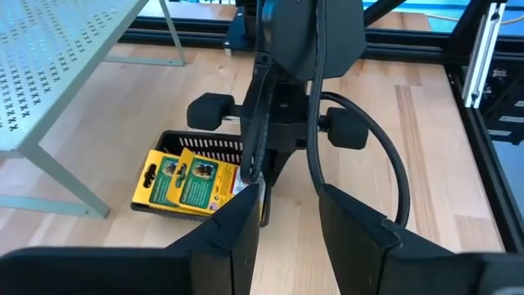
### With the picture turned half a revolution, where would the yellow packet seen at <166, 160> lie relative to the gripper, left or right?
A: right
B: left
A: right

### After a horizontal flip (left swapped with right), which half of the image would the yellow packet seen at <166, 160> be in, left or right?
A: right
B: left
A: right

